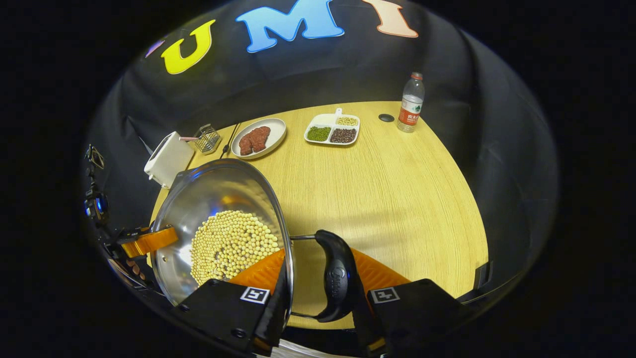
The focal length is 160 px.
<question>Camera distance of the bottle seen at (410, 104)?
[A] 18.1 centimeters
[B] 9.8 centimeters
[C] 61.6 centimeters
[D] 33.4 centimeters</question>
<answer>D</answer>
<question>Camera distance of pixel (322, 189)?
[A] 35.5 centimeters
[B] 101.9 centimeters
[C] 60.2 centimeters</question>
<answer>A</answer>
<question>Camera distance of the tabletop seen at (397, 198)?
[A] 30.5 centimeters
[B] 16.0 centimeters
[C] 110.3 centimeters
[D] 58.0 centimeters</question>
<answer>A</answer>
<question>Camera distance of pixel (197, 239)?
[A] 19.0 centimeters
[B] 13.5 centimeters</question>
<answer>A</answer>
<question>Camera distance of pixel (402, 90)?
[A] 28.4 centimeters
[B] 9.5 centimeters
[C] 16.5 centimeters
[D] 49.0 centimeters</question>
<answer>D</answer>
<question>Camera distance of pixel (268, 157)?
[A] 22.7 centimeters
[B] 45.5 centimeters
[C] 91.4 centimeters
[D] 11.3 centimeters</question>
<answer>B</answer>
